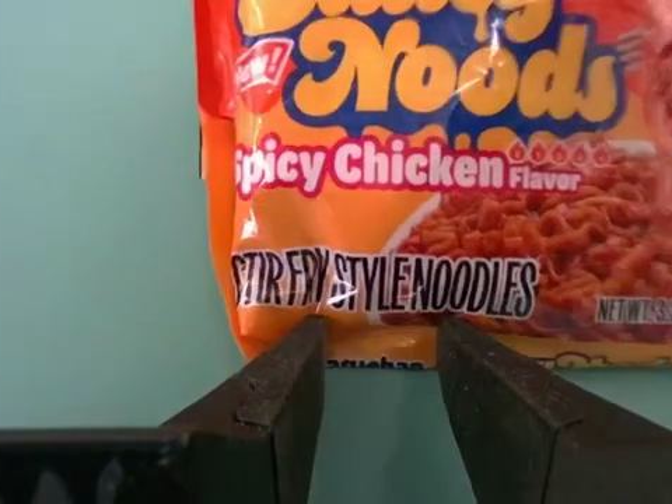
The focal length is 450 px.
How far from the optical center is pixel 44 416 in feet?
0.312

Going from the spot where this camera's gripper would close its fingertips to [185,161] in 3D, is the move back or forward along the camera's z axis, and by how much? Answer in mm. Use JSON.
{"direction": "forward", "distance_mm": 25}

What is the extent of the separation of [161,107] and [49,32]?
5.3cm

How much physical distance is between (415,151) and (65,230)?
9.1 centimetres

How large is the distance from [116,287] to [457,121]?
0.296 ft

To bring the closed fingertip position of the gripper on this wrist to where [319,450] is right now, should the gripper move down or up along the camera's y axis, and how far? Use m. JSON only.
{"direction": "down", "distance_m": 0.025}

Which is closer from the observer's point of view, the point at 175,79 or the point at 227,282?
the point at 227,282

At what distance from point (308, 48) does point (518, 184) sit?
57 millimetres

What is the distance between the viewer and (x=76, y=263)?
11.4cm

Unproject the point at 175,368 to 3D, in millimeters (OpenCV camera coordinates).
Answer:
(-36, 27, 103)

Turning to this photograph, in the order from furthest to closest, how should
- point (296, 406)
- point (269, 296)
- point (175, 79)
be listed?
point (175, 79)
point (269, 296)
point (296, 406)

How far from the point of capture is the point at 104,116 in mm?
139

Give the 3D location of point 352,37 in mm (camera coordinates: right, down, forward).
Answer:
(4, -49, 104)

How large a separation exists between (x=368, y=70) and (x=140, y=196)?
7.0cm

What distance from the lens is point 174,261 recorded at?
0.383 feet

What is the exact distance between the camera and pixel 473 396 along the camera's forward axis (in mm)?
82

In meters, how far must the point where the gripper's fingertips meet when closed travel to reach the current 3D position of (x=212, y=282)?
0.045

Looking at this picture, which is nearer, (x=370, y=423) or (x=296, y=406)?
(x=296, y=406)

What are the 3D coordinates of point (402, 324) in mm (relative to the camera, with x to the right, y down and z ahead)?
(16, 17, 105)

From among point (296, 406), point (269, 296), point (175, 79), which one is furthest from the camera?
point (175, 79)

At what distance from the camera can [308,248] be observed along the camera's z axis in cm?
10.2

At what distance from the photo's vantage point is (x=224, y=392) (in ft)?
0.222

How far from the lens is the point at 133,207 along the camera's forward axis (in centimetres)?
12.4

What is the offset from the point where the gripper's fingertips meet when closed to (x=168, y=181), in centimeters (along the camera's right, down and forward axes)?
(-5.9, -4.0, 2.0)

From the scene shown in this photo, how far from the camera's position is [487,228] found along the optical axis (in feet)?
0.337

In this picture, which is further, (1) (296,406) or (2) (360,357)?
(2) (360,357)

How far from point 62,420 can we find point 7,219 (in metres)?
0.057
